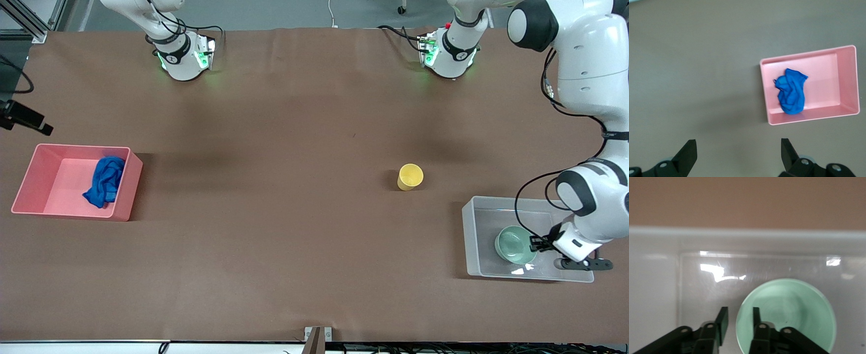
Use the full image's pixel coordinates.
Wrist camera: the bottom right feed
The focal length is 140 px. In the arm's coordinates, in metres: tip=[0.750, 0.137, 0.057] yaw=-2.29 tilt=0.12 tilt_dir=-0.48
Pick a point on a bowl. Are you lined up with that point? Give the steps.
Bowl: pixel (791, 313)
Going straight down, the gripper lands at: (741, 315)
Gap right in the image ≈ 0.075 m
Gap up in the image ≈ -0.010 m
Image right, in the arm's axes = (cos(yaw), sin(yaw)) = (cos(-2.29), sin(-2.29)) = (-0.659, -0.752)
Image up, in the arm's axes = (-sin(yaw), cos(yaw)) = (0.752, -0.659)
Move = gap right × image right + gap up × image up = 0.075 × (-0.659, -0.752) + (-0.010) × (0.752, -0.659) = (-0.057, -0.050) m
Target = tip + move = (0.750, 0.137) + (-0.057, -0.050) = (0.693, 0.087) m
Distance to move = √((-0.057)² + (-0.050)²) = 0.076 m
Lined up (within 0.02 m)? 0.076 ≥ 0.02, so no
